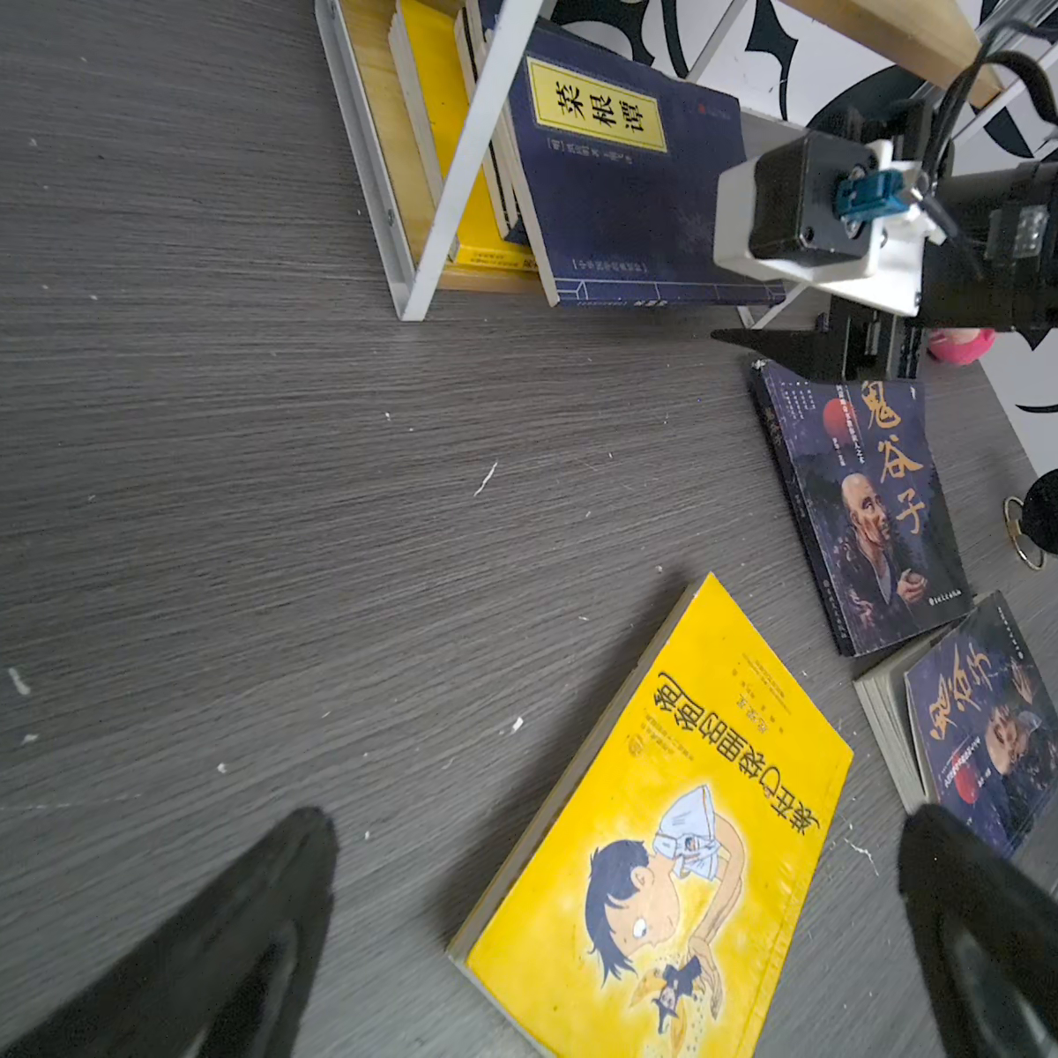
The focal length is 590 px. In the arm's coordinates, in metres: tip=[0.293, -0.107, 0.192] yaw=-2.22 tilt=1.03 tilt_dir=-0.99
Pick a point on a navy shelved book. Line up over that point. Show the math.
Navy shelved book: at (619, 141)
Where the gripper would land: (385, 839)
Offset right in the image ≈ 0.054 m
Offset up in the image ≈ 0.325 m
Image right, in the arm's axes = (cos(yaw), sin(yaw)) = (cos(-2.22), sin(-2.22)) = (-0.605, -0.797)
Image up, in the arm's axes = (-sin(yaw), cos(yaw)) = (0.797, -0.605)
Move = offset right × image right + offset up × image up = 0.054 × (-0.605, -0.797) + 0.325 × (0.797, -0.605) = (0.226, -0.240) m
New position = tip + move = (0.293, -0.107) + (0.226, -0.240) = (0.519, -0.347) m
Distance to move = √(0.226² + (-0.240)²) = 0.330 m
Already lined up (within 0.02 m)? 0.330 ≥ 0.02, so no
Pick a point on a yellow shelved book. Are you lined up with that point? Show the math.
Yellow shelved book: at (425, 46)
Where the gripper would land: (385, 839)
Offset right in the image ≈ -0.053 m, ignoring height (the point only appears right of the landing spot because of the viewpoint)
Offset up in the image ≈ 0.351 m
Image right, in the arm's axes = (cos(yaw), sin(yaw)) = (cos(-2.22), sin(-2.22)) = (-0.605, -0.797)
Image up, in the arm's axes = (-sin(yaw), cos(yaw)) = (0.797, -0.605)
Move = offset right × image right + offset up × image up = -0.053 × (-0.605, -0.797) + 0.351 × (0.797, -0.605) = (0.312, -0.170) m
New position = tip + move = (0.293, -0.107) + (0.312, -0.170) = (0.605, -0.277) m
Distance to move = √(0.312² + (-0.170)²) = 0.355 m
Lined up (within 0.02 m)? 0.355 ≥ 0.02, so no
